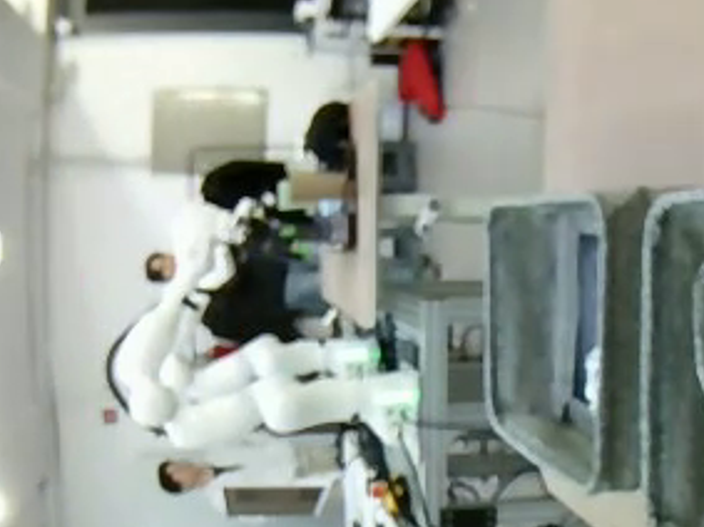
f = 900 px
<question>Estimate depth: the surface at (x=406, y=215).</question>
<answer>225.2 cm</answer>
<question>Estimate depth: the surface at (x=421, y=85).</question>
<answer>472.2 cm</answer>
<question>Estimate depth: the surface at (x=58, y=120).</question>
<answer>588.3 cm</answer>
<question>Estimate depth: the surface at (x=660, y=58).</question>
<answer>69.4 cm</answer>
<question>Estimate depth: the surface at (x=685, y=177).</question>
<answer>65.1 cm</answer>
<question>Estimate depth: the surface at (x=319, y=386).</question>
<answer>228.3 cm</answer>
